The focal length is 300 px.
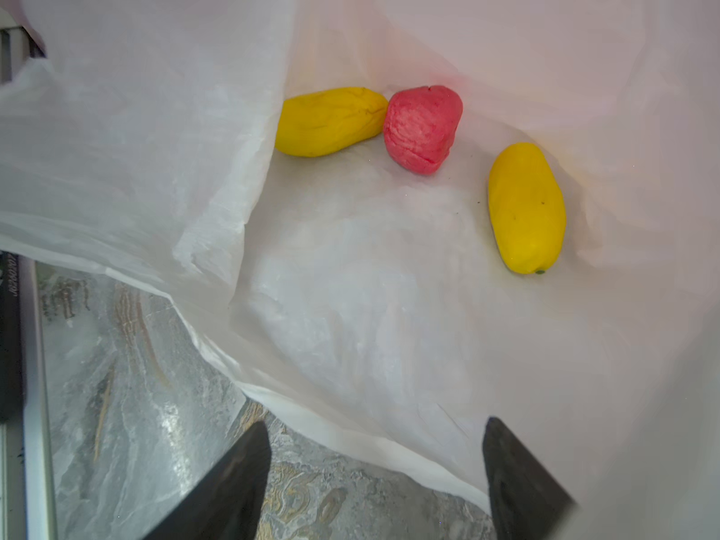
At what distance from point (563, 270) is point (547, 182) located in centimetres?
7.3

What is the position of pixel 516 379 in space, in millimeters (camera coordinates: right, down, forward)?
(112, 73, 213)

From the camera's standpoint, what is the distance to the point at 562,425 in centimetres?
20.1

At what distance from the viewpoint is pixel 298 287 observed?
23.2cm

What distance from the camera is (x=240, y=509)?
8.0 centimetres

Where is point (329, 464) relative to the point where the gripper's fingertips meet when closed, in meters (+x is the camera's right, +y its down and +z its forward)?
(-0.021, 0.060, 0.089)

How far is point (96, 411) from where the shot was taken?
19.1cm

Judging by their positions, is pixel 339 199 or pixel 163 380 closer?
pixel 163 380

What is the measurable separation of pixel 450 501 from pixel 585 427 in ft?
0.35

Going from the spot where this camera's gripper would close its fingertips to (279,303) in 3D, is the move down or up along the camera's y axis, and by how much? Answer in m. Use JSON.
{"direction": "up", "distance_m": 0.025}

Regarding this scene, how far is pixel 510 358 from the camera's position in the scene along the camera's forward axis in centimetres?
21.9

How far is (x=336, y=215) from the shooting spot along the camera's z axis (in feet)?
0.87

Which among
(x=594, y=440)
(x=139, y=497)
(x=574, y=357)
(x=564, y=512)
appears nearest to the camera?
(x=564, y=512)

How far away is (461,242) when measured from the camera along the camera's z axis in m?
0.26

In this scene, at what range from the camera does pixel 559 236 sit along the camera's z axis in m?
0.23

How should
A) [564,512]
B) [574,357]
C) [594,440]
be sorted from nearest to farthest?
[564,512] < [594,440] < [574,357]

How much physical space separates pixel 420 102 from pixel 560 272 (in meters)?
0.18

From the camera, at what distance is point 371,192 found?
10.97 inches

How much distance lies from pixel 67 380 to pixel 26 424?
0.03 m

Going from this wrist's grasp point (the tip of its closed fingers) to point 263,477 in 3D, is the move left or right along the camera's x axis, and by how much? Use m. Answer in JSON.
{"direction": "left", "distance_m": 0.032}

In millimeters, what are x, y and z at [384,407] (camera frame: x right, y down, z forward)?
(17, 84, 199)

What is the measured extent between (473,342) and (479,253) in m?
0.07

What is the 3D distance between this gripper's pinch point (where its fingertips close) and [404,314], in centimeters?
13.7

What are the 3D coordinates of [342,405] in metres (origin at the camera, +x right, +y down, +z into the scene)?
(-0.011, 0.082, 0.198)

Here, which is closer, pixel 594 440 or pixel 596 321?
pixel 594 440

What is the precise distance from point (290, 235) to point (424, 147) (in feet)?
0.44

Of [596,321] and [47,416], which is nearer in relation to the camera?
[47,416]
